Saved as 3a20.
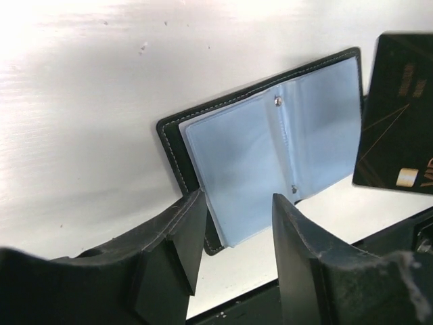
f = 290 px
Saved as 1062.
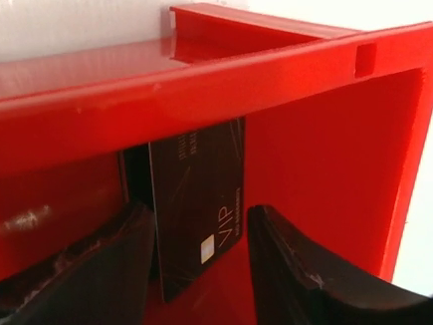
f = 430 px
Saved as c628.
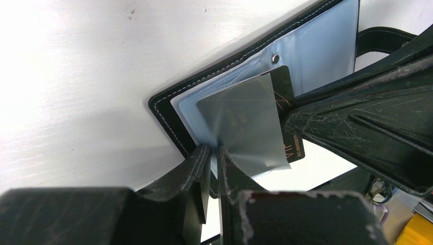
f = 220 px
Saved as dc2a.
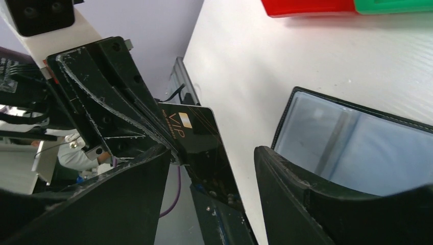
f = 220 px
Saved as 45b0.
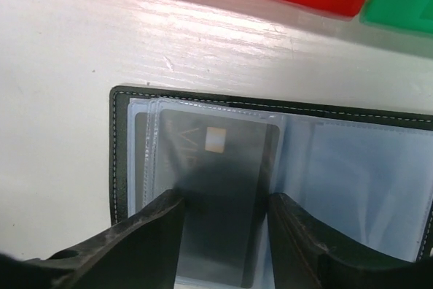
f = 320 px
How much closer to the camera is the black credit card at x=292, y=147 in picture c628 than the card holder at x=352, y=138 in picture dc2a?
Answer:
1.1 in
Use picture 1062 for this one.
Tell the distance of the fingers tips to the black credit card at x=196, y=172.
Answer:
0.6 in
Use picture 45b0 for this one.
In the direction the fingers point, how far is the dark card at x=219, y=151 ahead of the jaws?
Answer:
0.5 in
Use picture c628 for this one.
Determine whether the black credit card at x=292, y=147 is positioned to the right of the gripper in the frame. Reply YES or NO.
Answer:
YES
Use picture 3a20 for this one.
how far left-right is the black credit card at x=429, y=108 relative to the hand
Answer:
right by 3.4 in
